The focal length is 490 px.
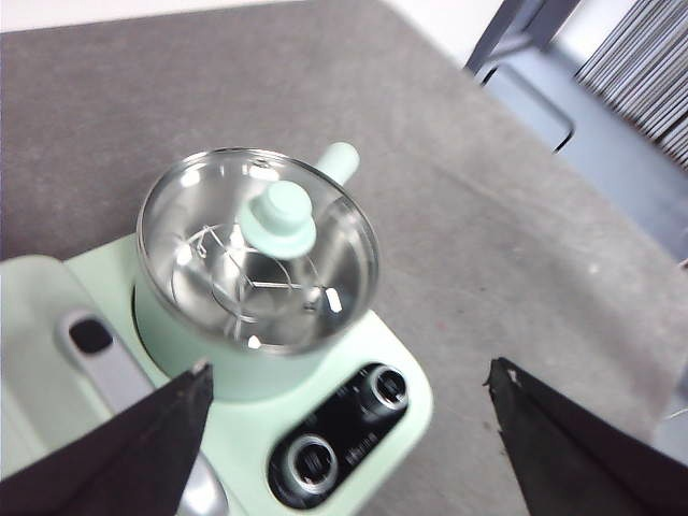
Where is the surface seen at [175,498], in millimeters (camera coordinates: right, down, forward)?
(-37, 51, 103)

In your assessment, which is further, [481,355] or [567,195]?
[567,195]

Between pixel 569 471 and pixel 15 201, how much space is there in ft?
1.56

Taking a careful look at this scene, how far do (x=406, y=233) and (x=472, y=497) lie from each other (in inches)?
11.29

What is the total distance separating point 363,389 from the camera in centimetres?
37.5

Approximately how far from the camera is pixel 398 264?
0.55 metres

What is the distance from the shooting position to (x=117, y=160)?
0.48 metres

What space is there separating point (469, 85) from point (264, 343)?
2.329 feet

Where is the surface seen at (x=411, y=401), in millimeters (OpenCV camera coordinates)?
(48, 115, 394)

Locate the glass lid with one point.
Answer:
[258, 248]

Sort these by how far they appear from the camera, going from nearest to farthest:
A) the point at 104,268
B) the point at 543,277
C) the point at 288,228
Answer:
the point at 288,228 < the point at 104,268 < the point at 543,277

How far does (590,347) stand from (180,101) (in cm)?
56.3

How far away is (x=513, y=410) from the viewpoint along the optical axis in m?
0.10

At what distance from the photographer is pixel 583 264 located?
2.231 ft

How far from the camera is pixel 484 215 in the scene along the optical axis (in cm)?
66.0

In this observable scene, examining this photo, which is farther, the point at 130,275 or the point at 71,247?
the point at 71,247

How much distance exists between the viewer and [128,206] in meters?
0.46

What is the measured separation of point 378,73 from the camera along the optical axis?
2.495 ft
